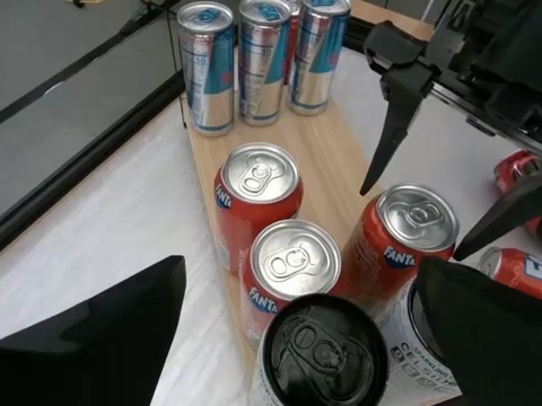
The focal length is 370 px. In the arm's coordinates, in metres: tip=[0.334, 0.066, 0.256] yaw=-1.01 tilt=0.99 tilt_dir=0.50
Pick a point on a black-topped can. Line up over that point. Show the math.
Black-topped can: pixel (321, 368)
Where the gripper would land: (276, 334)
Offset right in the picture ~ 0.018 m
Offset up in the picture ~ -0.014 m
Picture right, in the arm's axes = (cos(yaw), sin(yaw)) = (cos(-1.01), sin(-1.01)) = (0.532, -0.847)
Picture up, in the arm's axes = (-sin(yaw), cos(yaw)) = (0.847, 0.532)
Move = offset right * picture right + offset up * picture up = 0.018 * (0.532, -0.847) + (-0.014) * (0.847, 0.532) = (-0.002, -0.023) m
Goal = tip + move = (0.334, 0.066) + (-0.002, -0.023) = (0.332, 0.043) m
Distance to move = sqrt((-0.002)**2 + (-0.023)**2) = 0.023 m
Lined up before moving (within 0.02 m)? 0.023 >= 0.02, so no
